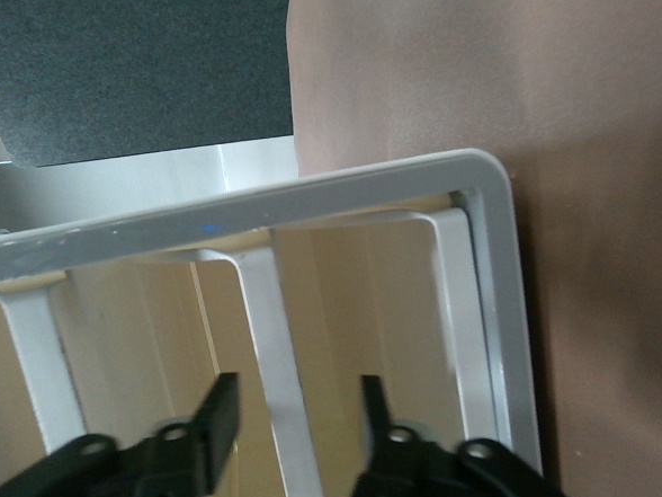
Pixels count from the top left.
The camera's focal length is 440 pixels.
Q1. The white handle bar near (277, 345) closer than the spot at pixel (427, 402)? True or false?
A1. True

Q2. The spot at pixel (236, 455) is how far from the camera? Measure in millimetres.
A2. In this image, the depth of the spot at pixel (236, 455) is roughly 249 millimetres.

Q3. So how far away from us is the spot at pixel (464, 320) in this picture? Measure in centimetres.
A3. The camera is separated from the spot at pixel (464, 320) by 15.3 centimetres.

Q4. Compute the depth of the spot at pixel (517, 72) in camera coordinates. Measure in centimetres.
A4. Measured from the camera, the spot at pixel (517, 72) is 14.3 centimetres away.

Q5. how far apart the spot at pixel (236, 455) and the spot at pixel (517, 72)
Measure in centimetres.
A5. The distance separating the spot at pixel (236, 455) and the spot at pixel (517, 72) is roughly 23.6 centimetres.

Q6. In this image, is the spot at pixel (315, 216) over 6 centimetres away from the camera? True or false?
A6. True

